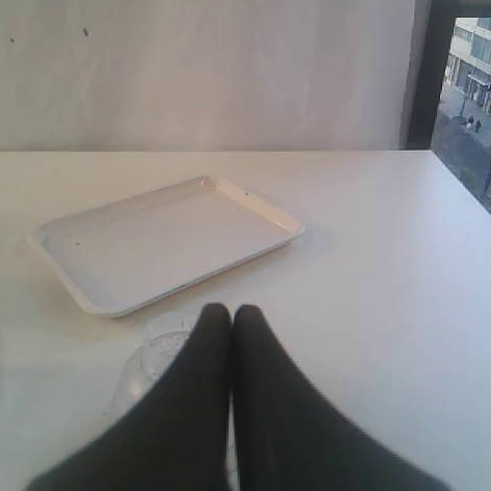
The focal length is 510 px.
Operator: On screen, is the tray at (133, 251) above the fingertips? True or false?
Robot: true
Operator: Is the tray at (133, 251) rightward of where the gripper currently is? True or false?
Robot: false
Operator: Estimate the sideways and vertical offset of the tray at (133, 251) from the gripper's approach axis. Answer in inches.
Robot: left 3.5 inches, down 5.2 inches
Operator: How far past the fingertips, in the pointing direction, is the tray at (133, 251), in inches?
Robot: about 14.3 inches
